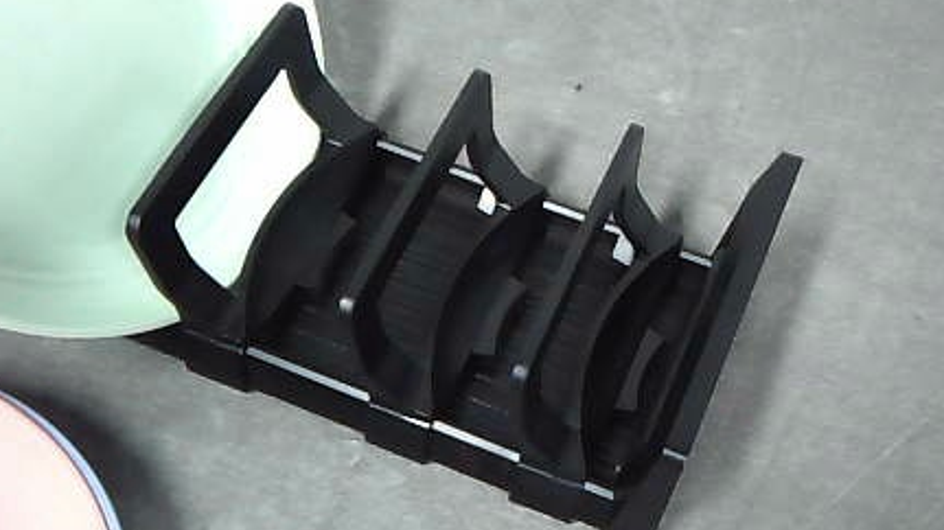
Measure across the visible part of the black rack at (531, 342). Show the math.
Real span ~ 18.3 cm
Edge pixels: (175, 147), (723, 357)
Apparent span = sqrt((723 - 175)**2 + (357 - 147)**2) = 587 px
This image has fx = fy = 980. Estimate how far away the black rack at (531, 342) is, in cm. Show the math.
Distance from the camera = focal length * real span / apparent span = 980 * 18.3 / 587 = 30.6 cm
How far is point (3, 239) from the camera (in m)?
0.317
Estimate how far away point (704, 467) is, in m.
0.353
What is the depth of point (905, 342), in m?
0.380
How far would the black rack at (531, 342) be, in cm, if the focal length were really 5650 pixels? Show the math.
Distance from the camera = focal length * real span / apparent span = 5650 * 18.3 / 587 = 176.1 cm
